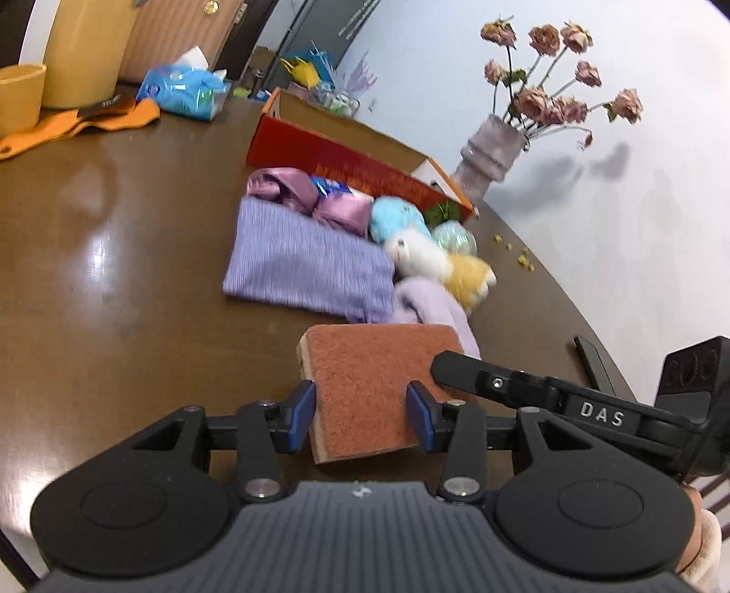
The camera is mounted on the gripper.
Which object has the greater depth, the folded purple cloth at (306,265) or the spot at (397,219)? spot at (397,219)
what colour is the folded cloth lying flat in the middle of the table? light purple
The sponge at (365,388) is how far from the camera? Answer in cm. 15.1
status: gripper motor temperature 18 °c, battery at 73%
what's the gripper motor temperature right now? 18 °c
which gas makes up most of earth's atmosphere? nitrogen
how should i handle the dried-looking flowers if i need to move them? move them slowly and hold them by their container, since the petals could crumble or drop off.
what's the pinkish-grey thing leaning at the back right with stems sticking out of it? it's a vase holding dried-looking flowers.
